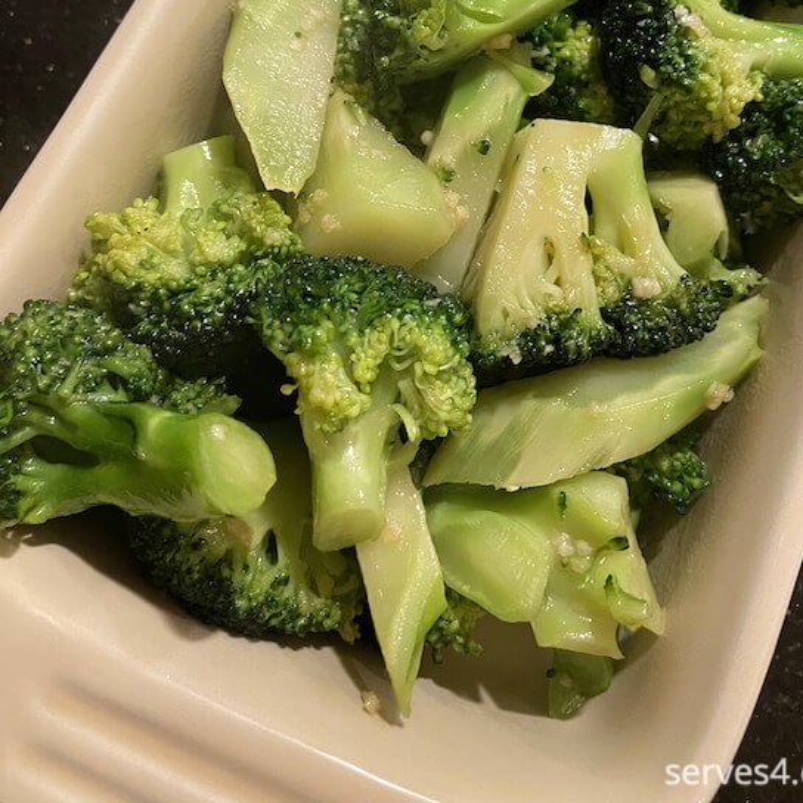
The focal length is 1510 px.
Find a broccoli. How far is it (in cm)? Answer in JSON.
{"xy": [598, 409], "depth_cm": 29.3}
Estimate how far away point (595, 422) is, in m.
0.292
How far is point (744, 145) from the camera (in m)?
0.316
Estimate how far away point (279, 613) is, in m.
0.283
